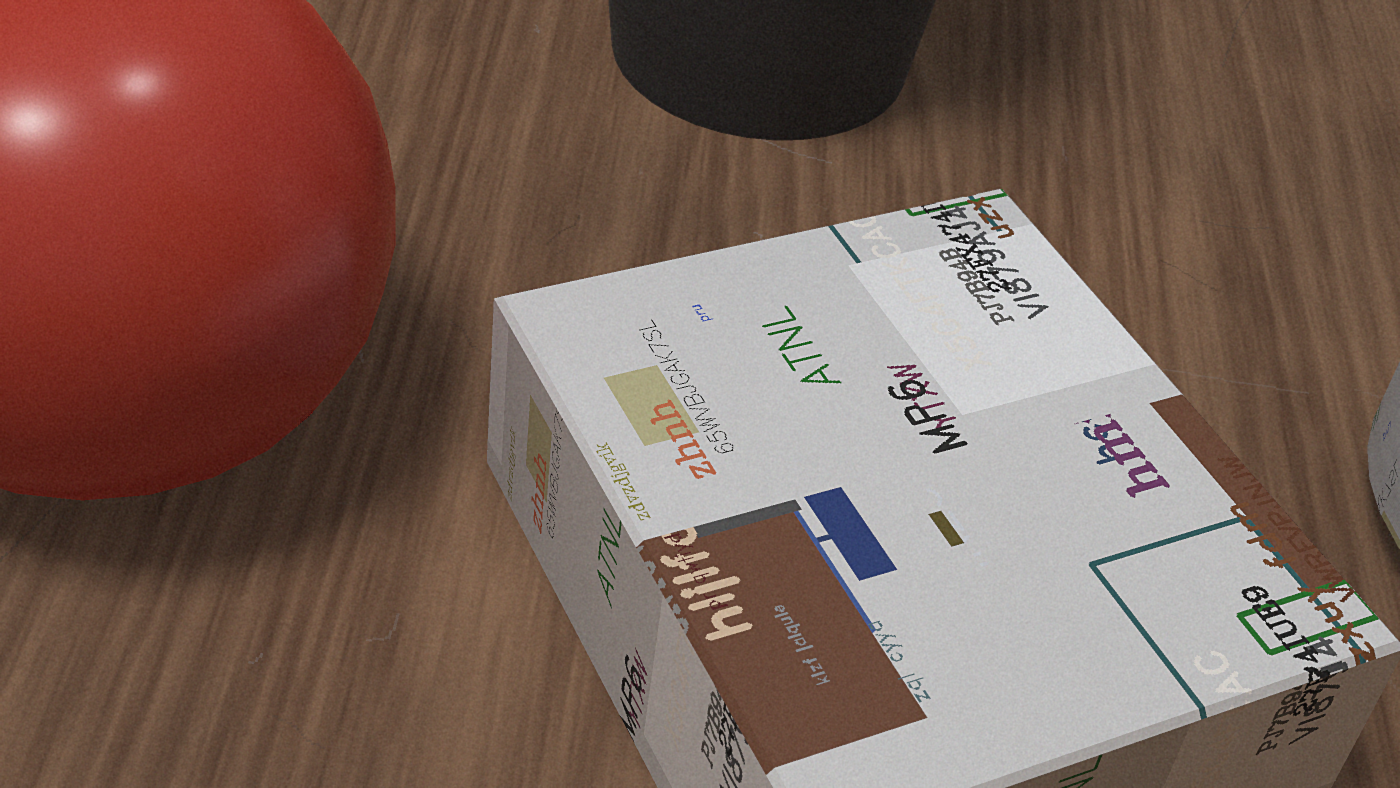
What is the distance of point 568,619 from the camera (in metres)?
0.238

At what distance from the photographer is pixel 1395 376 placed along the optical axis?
26.2 centimetres

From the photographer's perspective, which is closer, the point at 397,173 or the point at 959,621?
the point at 959,621

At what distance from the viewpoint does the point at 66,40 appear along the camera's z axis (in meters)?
0.206

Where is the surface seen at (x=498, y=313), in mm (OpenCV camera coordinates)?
(-24, -9, 235)

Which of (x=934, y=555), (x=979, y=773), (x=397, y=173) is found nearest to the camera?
(x=979, y=773)

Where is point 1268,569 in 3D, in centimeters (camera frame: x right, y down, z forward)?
(6.1, 1.9, 21.5)

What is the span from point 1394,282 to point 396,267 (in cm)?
14.9

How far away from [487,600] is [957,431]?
59 mm

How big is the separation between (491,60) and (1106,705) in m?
0.165

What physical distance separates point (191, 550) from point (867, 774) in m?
0.093

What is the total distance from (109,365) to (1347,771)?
14.7 centimetres

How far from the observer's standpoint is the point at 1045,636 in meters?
0.205

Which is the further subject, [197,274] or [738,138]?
[738,138]

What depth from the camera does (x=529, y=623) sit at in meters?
0.237

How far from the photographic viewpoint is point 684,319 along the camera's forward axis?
23.5 centimetres

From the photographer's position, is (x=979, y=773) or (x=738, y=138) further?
(x=738, y=138)

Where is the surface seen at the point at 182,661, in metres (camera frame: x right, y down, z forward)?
(-0.059, 0.030, 0.228)

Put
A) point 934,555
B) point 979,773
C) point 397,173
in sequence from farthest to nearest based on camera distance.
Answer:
point 397,173 > point 934,555 > point 979,773

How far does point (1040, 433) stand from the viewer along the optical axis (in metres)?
0.227

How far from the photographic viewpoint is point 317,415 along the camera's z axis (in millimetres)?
258

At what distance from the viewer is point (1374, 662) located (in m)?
0.209

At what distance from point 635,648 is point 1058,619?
45 mm
